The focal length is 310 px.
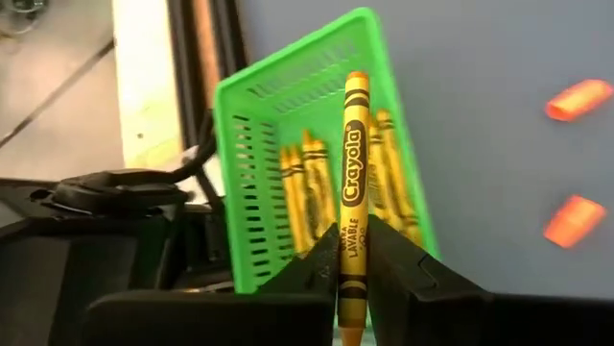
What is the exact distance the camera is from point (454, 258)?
181mm

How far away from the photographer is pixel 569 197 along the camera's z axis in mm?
157

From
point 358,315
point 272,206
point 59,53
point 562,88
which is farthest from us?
point 59,53

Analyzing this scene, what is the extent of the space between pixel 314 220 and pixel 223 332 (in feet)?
0.589

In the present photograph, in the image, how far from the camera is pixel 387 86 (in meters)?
0.153

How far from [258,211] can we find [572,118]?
0.186m

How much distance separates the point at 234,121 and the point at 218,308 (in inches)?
7.50

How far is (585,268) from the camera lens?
5.95 inches

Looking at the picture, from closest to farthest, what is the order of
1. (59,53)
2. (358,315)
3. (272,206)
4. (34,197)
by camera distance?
(358,315)
(34,197)
(272,206)
(59,53)

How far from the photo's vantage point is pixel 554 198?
16.0 centimetres

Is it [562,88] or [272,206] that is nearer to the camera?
[562,88]

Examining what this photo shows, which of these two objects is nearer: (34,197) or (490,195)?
(34,197)

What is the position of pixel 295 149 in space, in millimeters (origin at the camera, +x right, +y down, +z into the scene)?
(-10, -19, 230)

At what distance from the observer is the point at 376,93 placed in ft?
0.694

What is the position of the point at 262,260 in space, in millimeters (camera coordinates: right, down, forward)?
(-31, 55, 201)

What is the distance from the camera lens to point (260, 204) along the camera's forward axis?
8.32 inches

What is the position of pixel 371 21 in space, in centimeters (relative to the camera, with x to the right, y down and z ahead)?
(3.2, -8.0, 16.0)

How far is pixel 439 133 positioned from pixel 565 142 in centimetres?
6.2

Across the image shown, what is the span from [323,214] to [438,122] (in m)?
0.094

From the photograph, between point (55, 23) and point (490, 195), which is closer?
point (490, 195)

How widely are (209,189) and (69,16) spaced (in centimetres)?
336.6

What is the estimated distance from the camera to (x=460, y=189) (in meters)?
0.183

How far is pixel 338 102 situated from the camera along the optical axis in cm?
22.4
